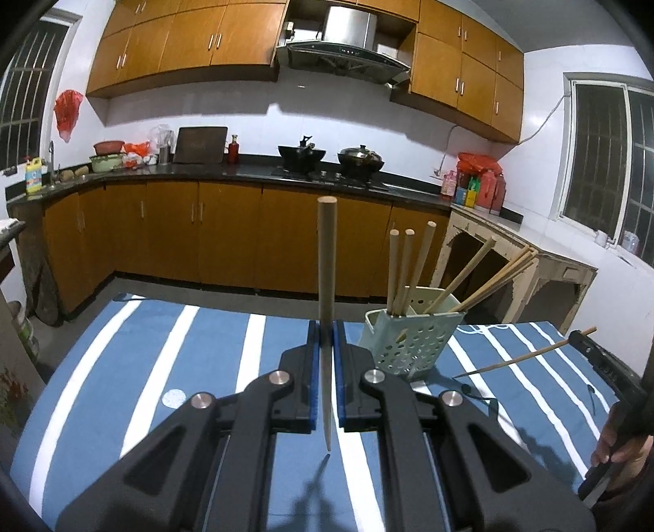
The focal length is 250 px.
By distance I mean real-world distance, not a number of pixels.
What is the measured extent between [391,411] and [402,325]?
24.0 cm

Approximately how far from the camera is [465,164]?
182.6 cm

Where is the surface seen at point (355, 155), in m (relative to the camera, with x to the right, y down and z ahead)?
(0.187, -0.716, 1.525)

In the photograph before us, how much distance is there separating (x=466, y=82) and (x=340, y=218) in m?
1.48

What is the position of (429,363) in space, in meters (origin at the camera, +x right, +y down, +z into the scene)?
(0.163, 0.156, 0.359)

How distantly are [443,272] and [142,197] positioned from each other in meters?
2.06

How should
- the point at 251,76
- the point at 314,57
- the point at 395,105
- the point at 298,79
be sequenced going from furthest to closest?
the point at 395,105, the point at 298,79, the point at 251,76, the point at 314,57

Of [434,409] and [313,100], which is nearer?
[434,409]

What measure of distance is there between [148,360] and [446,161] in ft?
7.79

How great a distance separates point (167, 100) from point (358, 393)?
2380mm

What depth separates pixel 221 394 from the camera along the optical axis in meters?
0.29

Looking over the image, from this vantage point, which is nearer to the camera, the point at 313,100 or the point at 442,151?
the point at 313,100

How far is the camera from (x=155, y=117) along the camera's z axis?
1.48 meters

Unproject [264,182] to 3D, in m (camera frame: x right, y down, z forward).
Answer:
(-0.351, -0.470, 1.328)

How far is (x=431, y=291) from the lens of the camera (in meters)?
0.35

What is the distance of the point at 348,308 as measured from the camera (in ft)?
5.53

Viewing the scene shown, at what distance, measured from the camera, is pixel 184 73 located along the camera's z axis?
1173 millimetres

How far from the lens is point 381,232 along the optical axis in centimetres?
153.7

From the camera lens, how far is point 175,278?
59.90 inches

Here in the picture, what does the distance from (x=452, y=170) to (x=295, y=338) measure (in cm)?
216.2

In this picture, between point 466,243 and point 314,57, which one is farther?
point 466,243

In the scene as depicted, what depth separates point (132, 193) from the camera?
1.22 m

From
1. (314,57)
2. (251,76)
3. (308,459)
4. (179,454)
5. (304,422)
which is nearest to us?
(179,454)
